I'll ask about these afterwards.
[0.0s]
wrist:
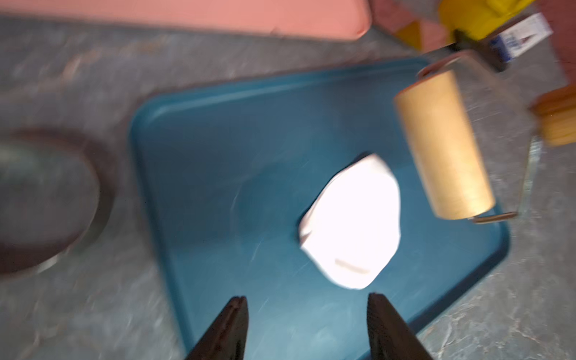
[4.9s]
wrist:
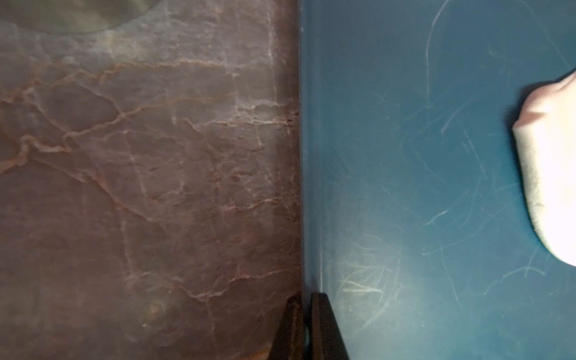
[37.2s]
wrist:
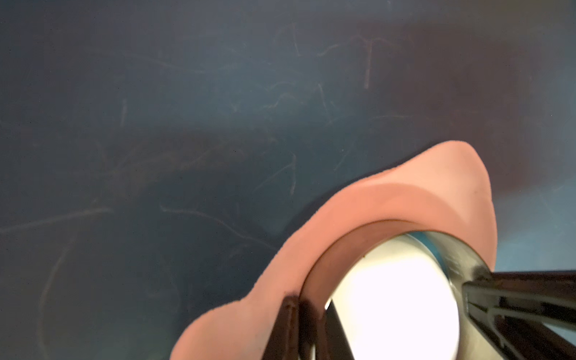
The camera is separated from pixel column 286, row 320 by 0.08 meters.
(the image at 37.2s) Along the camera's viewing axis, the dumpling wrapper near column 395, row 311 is 0.11 meters out.
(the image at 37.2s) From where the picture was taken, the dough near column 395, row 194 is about 0.11 meters away.
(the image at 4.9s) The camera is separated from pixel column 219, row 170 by 0.09 meters.
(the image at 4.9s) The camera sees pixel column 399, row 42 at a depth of 0.09 meters.
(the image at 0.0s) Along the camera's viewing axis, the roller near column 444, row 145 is 0.15 meters out.
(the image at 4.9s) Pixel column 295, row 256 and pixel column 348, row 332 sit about 0.04 meters from each other.
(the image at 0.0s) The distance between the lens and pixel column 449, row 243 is 0.27 meters.
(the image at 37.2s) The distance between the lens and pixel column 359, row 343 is 0.10 meters.
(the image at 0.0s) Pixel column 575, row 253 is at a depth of 0.34 meters.
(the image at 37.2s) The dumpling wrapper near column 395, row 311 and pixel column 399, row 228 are 0.03 meters apart.
